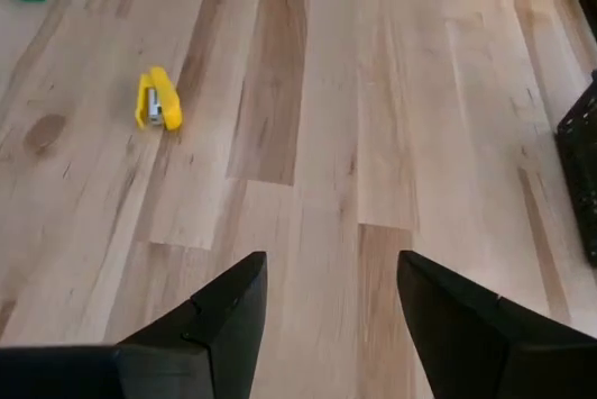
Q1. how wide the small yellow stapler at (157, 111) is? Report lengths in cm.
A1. roughly 2.6 cm

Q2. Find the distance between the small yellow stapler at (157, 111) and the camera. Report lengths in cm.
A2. roughly 22.7 cm

